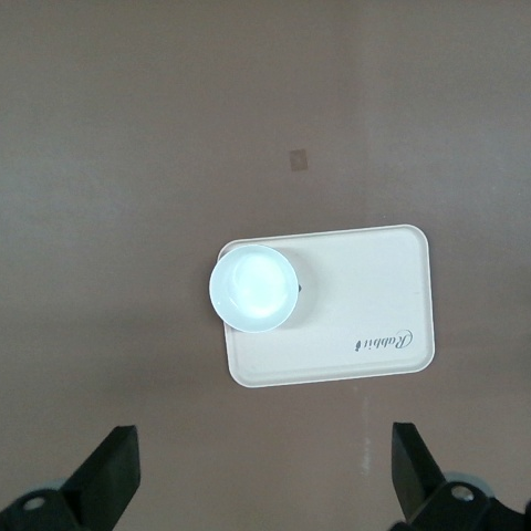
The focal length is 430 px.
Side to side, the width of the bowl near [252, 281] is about 11.9 cm.
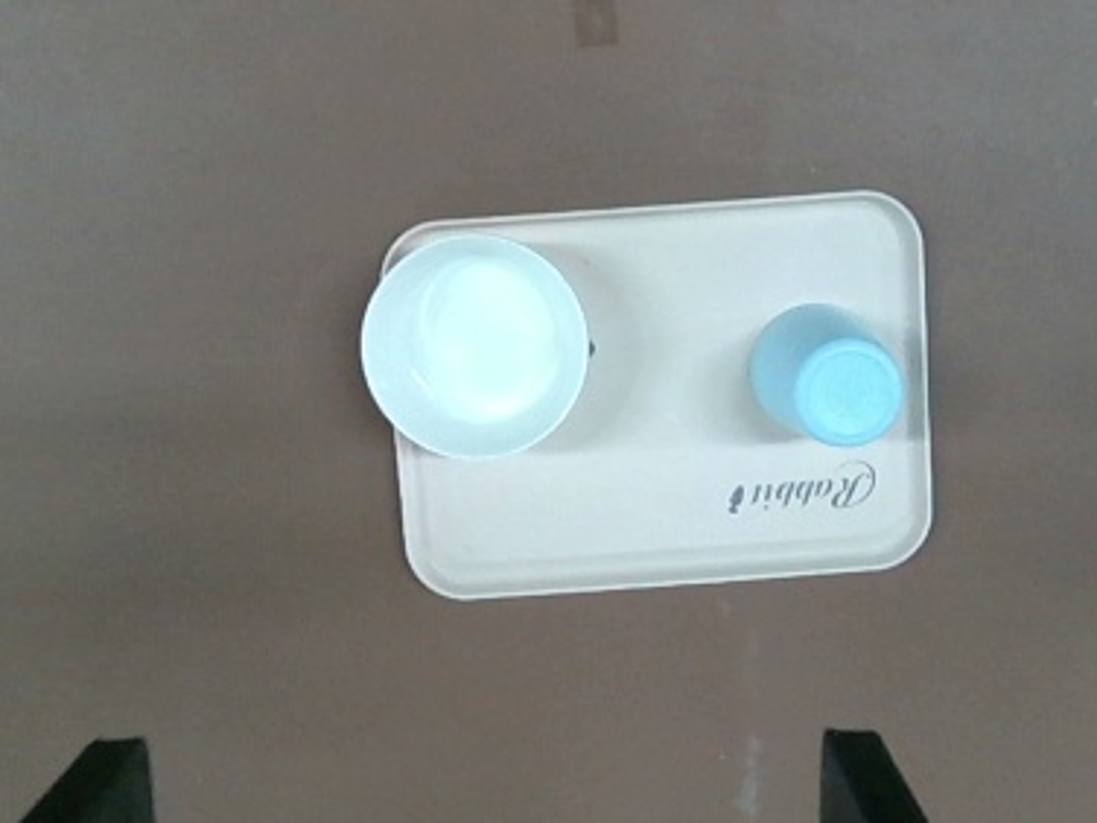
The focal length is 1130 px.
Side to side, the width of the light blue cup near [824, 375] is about 6.3 cm.
